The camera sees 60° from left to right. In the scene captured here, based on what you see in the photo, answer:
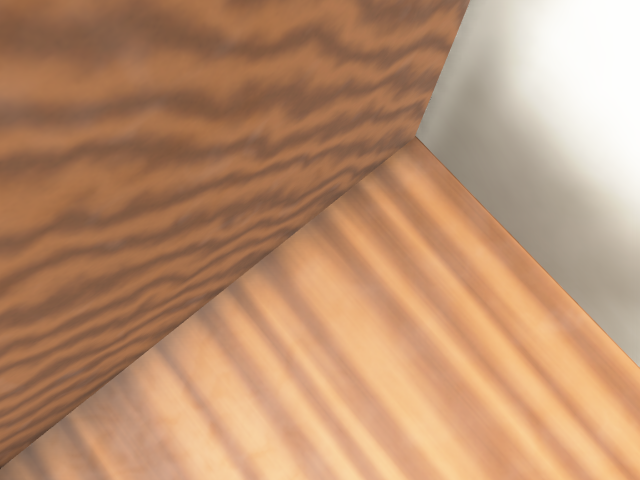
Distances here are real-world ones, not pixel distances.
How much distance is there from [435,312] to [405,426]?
0.111 meters

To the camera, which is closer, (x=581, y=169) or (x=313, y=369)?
(x=313, y=369)

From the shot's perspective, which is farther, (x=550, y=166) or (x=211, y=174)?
(x=550, y=166)

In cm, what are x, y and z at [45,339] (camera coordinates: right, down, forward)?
(-16.9, 6.1, 34.0)

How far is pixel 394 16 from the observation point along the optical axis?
1.048ft

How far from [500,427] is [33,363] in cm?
39.8

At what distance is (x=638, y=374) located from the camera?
1.732 feet

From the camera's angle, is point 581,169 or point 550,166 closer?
point 581,169

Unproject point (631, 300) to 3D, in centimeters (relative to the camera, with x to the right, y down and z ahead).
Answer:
(54.5, 10.6, 96.3)

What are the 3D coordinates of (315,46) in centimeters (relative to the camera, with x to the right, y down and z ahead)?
(-0.2, -9.9, 28.3)

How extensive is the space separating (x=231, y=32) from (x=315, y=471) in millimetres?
405

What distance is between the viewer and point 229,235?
0.425 metres

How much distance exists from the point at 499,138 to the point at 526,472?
0.617 metres

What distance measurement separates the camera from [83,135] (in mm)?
212

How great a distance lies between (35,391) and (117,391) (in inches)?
4.75

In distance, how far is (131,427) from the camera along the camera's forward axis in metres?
0.508

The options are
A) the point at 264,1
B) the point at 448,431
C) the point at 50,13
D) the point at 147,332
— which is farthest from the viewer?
the point at 448,431

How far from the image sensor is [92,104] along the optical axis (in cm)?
20.2

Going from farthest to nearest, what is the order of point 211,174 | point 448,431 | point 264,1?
point 448,431 > point 211,174 > point 264,1

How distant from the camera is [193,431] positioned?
50.8cm

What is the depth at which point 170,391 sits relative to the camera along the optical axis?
51.7cm

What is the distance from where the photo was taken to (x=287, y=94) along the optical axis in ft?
0.997

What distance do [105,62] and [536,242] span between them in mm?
1039
